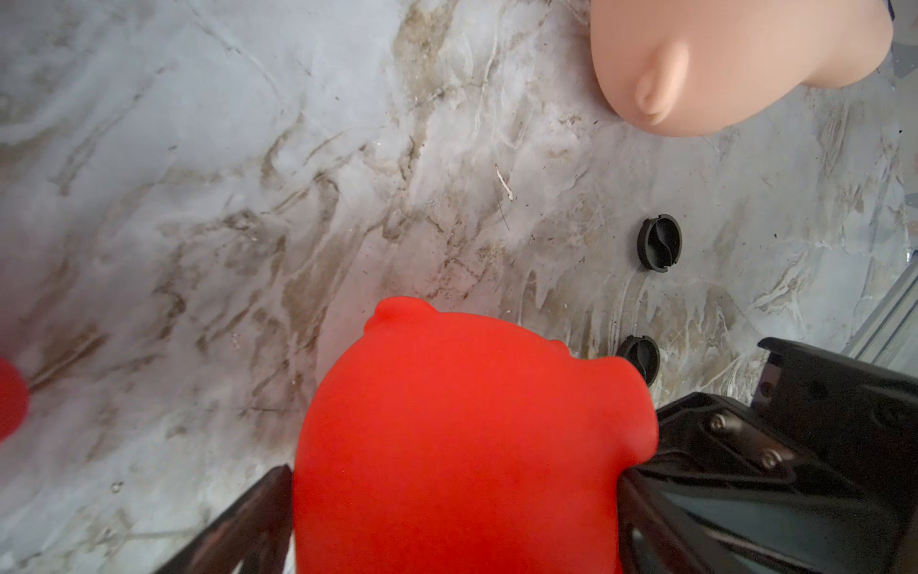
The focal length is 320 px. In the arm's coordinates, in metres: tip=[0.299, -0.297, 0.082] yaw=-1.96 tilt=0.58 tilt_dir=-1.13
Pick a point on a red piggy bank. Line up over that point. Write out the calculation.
Red piggy bank: pixel (470, 439)
Going straight down, the gripper lands at: (453, 481)
Error right in the picture ≈ -0.004 m
Error up in the picture ≈ 0.019 m
Picture right, in the arm's axes = (cos(yaw), sin(yaw)) = (cos(-1.96), sin(-1.96)) = (-0.379, -0.925)
Picture up, in the arm's axes = (-sin(yaw), cos(yaw)) = (0.925, -0.379)
Move = error right × picture right + error up × picture up = -0.004 × (-0.379, -0.925) + 0.019 × (0.925, -0.379) = (0.019, -0.004) m
Target = tip + move = (0.299, -0.297) + (0.019, -0.004) = (0.318, -0.301) m
Length of the move = √(0.019² + (-0.004)²) = 0.019 m
Lined up already (within 0.02 m)? 0.019 < 0.02, so yes
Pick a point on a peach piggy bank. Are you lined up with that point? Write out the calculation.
Peach piggy bank: pixel (696, 62)
Going straight down, the gripper lands at: (453, 481)
Error right in the picture ≈ 0.106 m
Error up in the picture ≈ 0.136 m
Picture right, in the arm's axes = (cos(yaw), sin(yaw)) = (cos(-1.96), sin(-1.96)) = (-0.379, -0.925)
Picture up, in the arm's axes = (-sin(yaw), cos(yaw)) = (0.925, -0.379)
Move = error right × picture right + error up × picture up = 0.106 × (-0.379, -0.925) + 0.136 × (0.925, -0.379) = (0.086, -0.150) m
Target = tip + move = (0.299, -0.297) + (0.086, -0.150) = (0.385, -0.447) m
Length of the move = √(0.086² + (-0.150)²) = 0.173 m
Lined up (within 0.02 m)? 0.173 ≥ 0.02, so no
